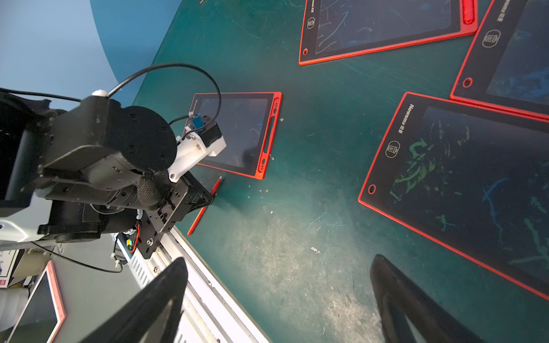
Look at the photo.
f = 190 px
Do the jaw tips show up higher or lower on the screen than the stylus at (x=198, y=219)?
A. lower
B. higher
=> A. lower
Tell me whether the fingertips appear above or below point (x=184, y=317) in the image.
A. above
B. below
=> A. above
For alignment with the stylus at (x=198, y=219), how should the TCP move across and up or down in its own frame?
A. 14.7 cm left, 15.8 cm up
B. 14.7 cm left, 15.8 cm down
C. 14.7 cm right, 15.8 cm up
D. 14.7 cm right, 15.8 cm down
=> B. 14.7 cm left, 15.8 cm down
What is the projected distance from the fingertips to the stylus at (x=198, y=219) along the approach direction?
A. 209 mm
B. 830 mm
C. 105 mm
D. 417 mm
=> A. 209 mm
